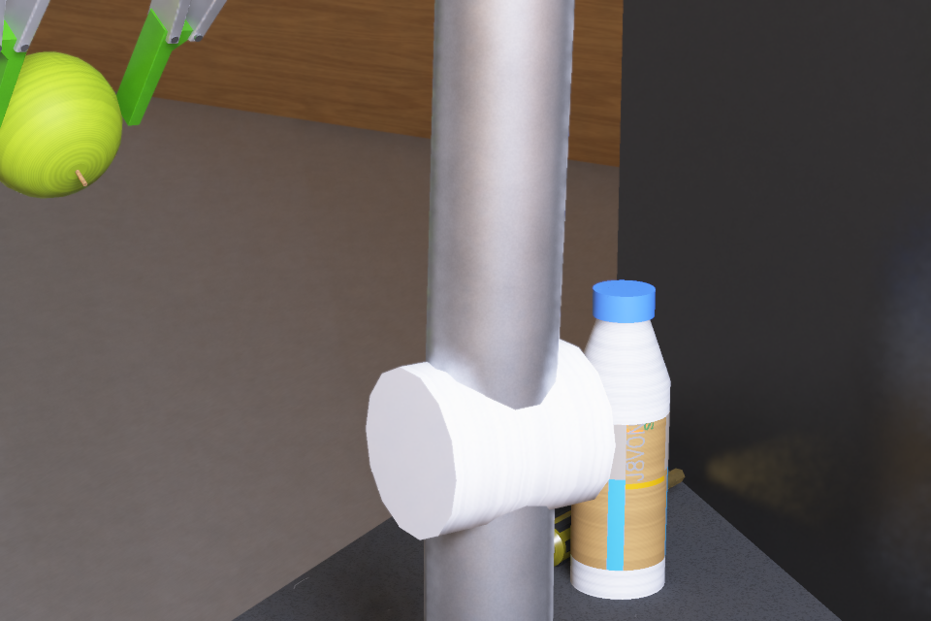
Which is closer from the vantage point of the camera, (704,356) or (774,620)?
(774,620)

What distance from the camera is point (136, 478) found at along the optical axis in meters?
3.480

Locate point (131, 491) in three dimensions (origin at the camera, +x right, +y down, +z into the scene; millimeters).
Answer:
(-511, 276, 3428)

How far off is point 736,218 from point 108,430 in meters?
2.660

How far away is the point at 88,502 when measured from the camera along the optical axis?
133.21 inches

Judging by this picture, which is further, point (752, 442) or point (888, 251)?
point (752, 442)

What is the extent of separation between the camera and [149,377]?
3971mm

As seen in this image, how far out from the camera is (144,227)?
502.6 cm

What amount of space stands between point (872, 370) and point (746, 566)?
0.160 meters

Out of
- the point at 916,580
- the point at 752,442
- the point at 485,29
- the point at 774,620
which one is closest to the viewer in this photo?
the point at 485,29

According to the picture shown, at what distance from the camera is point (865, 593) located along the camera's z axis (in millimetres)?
1046

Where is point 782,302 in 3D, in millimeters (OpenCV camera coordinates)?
(156, -4, 1108)

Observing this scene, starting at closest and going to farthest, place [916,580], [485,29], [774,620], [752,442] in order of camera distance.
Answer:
[485,29], [916,580], [774,620], [752,442]

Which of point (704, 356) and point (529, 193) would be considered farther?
point (704, 356)

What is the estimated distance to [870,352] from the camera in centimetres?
102.1

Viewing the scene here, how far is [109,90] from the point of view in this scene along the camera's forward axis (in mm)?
1195

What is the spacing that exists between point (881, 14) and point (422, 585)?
359 mm

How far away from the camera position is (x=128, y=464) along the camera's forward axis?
11.626 feet

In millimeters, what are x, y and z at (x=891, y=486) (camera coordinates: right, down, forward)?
(192, 79, 1012)

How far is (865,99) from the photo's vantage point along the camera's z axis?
1006 mm

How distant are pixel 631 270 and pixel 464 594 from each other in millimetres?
473

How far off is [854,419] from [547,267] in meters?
0.271

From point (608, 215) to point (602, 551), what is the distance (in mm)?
4075
